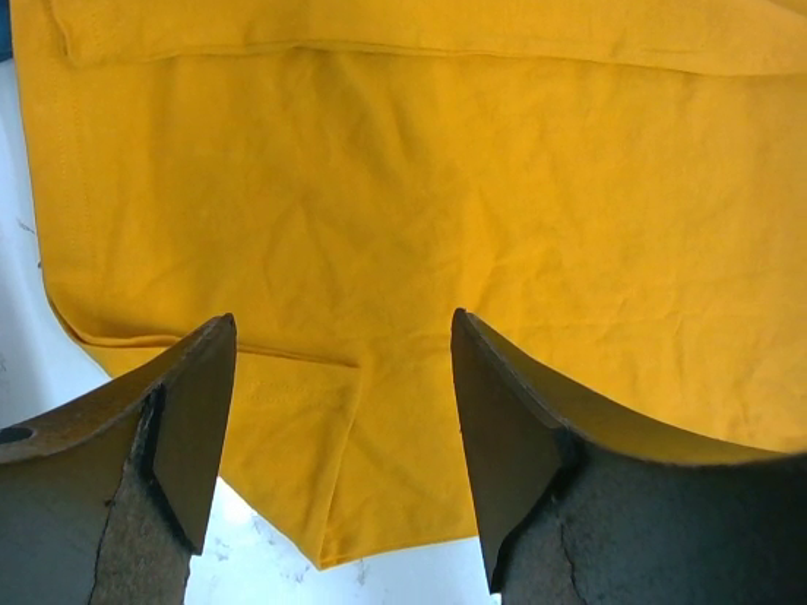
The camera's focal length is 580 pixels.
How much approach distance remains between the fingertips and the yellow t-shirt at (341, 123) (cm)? 13.0
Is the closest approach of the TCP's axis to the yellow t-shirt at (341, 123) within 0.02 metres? Nope.
